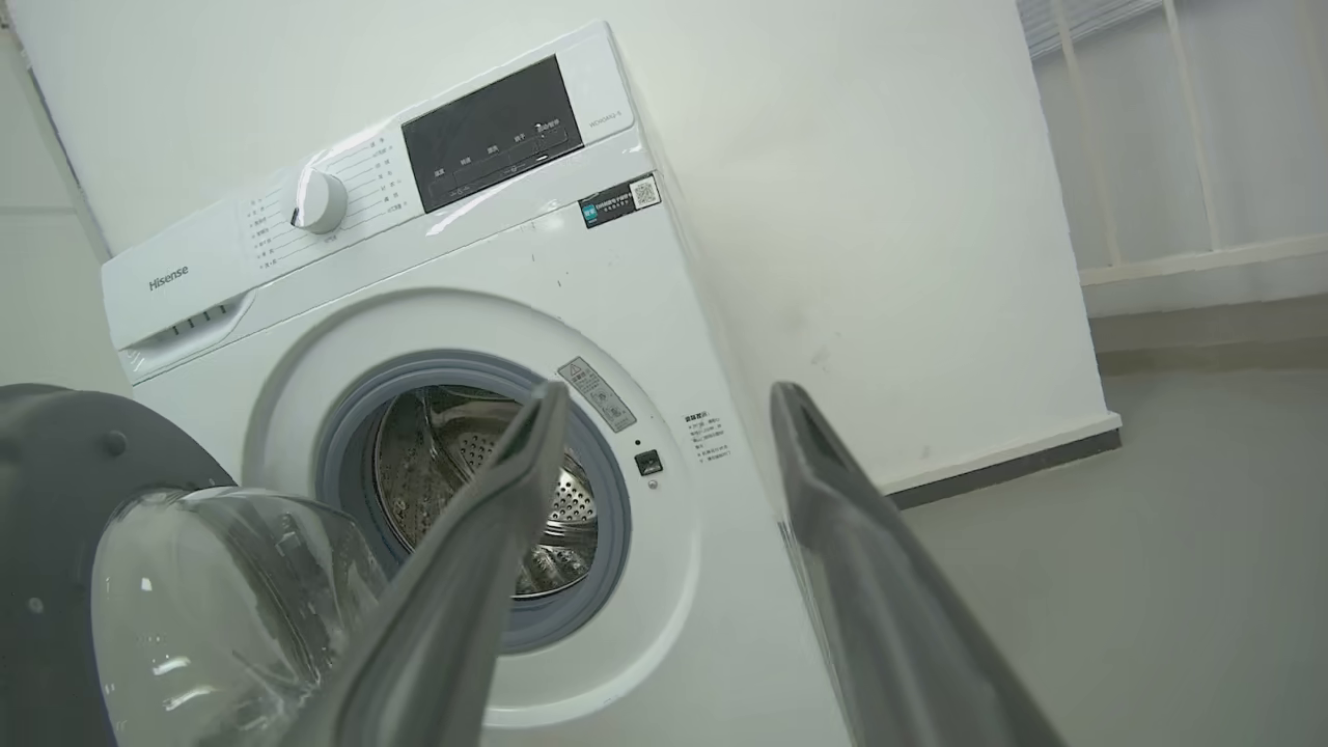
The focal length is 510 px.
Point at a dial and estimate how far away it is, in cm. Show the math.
Position in the image: (320, 190)
Edge pixels: (314, 233), (326, 174)
Span in the image = √((326 - 314)² + (233 - 174)²) = 60 px
True span ≈ 5.2 cm
Depth = focal length · true span / span in the image = 510 · 5.2 / 60 = 44.2 cm
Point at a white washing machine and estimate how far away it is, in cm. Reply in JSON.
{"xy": [444, 266], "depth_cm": 44.8}
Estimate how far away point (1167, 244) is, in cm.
126.0
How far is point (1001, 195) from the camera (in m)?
0.916
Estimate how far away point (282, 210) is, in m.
0.463
